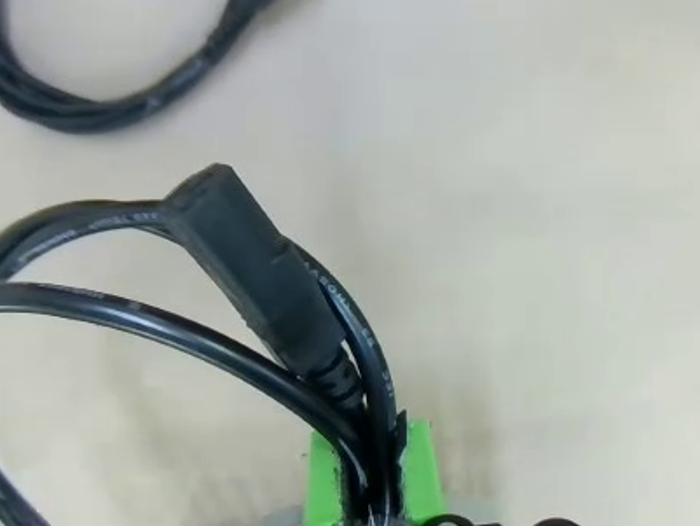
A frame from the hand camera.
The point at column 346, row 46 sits 272 millimetres from the camera.
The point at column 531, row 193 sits 288 millimetres from the camera.
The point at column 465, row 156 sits 285 millimetres from the camera.
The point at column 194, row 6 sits 268 millimetres from the camera.
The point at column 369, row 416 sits 136 millimetres from the camera.
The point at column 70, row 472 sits 361 millimetres from the camera.
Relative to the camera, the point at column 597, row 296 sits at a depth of 303 millimetres.
